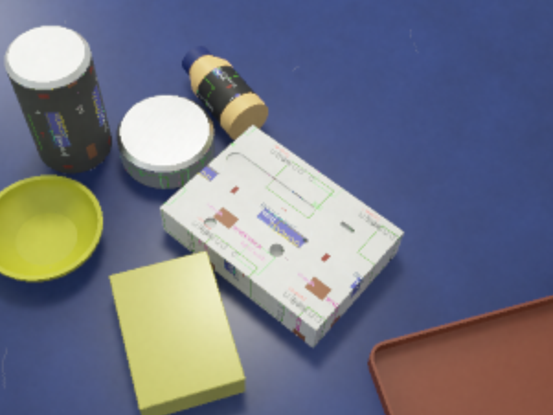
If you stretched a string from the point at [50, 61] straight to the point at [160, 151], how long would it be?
Roughly 119 millimetres
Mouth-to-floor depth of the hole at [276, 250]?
Roughly 9 millimetres
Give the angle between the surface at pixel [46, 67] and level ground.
Roughly 0°
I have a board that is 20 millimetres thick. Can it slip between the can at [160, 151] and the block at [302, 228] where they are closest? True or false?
False
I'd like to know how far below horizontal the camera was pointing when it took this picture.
Roughly 58°
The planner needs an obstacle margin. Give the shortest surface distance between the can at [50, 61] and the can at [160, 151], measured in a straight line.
Roughly 9 millimetres
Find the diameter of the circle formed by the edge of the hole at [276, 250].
Roughly 13 millimetres
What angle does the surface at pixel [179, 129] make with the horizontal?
Roughly 0°
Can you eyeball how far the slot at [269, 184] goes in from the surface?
Roughly 3 millimetres
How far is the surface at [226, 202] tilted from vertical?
Roughly 90°
